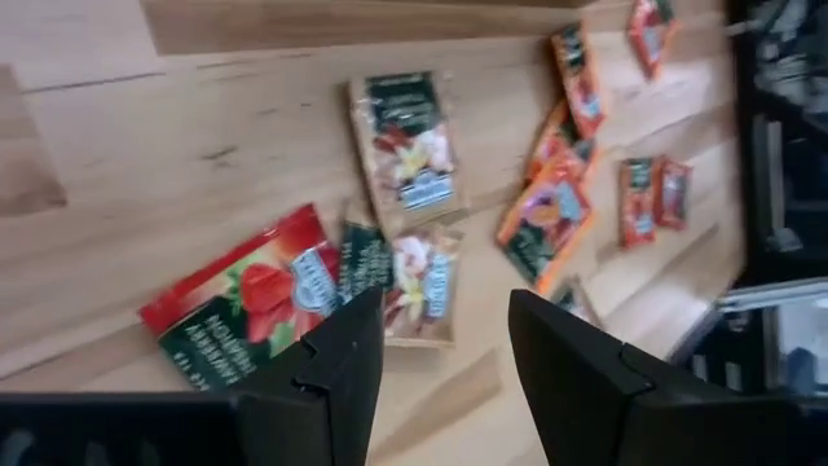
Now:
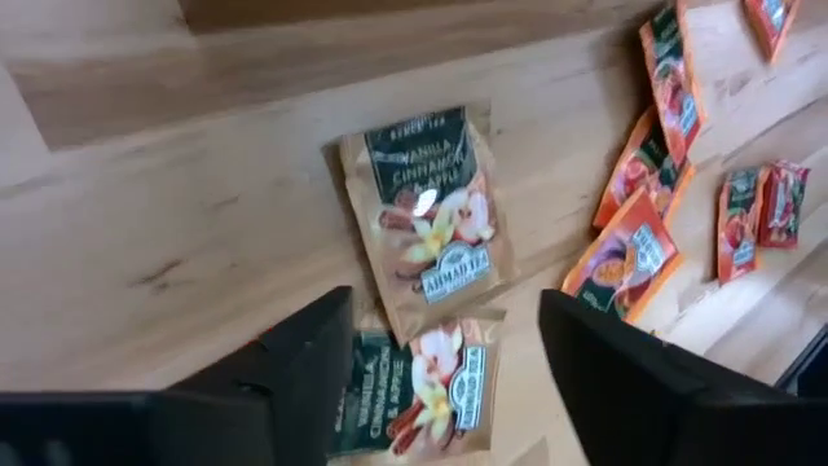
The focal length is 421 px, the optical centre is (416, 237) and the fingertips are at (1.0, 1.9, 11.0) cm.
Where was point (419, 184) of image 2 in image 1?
[400, 121]
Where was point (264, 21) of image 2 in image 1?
out of view
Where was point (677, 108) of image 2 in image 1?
[583, 100]
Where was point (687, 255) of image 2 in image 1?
[599, 217]
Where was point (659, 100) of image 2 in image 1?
[569, 93]
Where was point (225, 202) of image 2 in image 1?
[267, 112]
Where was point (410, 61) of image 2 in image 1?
[395, 34]
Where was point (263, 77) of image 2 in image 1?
[296, 30]
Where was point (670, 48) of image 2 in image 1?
[576, 57]
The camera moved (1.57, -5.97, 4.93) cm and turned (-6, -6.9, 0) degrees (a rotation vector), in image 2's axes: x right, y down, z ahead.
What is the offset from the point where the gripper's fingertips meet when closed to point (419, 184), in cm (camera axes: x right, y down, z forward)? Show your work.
Match in image 1: (400, 121)
Lens distortion: small
With the camera's turn undone = (400, 121) rotated by (6, 6.9, 0) degrees = (451, 72)
Shift in y = 72 - 184 = -112 px
Pixels from centre = 72 - 237 = -165 px
Depth = (focal length * move down - pixels from centre * move ahead) / shift = (421 * (-5.97) - (-165) * 4.93) / (-112) = (-2513.37 - (-813.45)) / (-112) = -1699.92 / (-112) = 15.2 cm
Right of the camera = (x - centre x) * depth / focal length = (419 - 416) * 15.2 / 421 = 0.1 cm
Down from the camera = (y - centre y) * depth / focal length = (184 - 237) * 15.2 / 421 = -1.9 cm
Offset = (right, down, depth) - fingertips = (0.1, -1.9, 15.2) - (1.0, 1.9, 11.0) = (-0.9, -3.8, 4.2) cm
If I closed now, would that point be between the fingertips? no
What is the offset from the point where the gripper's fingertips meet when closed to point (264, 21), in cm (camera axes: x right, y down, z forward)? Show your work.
Match in image 1: out of view, so can't triangulate
Estimated depth ~ 12.2 cm
Right of the camera = (x - centre x) * depth / focal length = (264 - 416) * 12.2 / 421 = -4.4 cm
Down from the camera = (y - centre y) * depth / focal length = (21 - 237) * 12.2 / 421 = -6.3 cm
Offset = (right, down, depth) - fingertips = (-4.4, -6.3, 12.2) - (1.0, 1.9, 11.0) = (-5.4, -8.2, 1.2) cm
If I closed now, would that point be between the fingertips? no
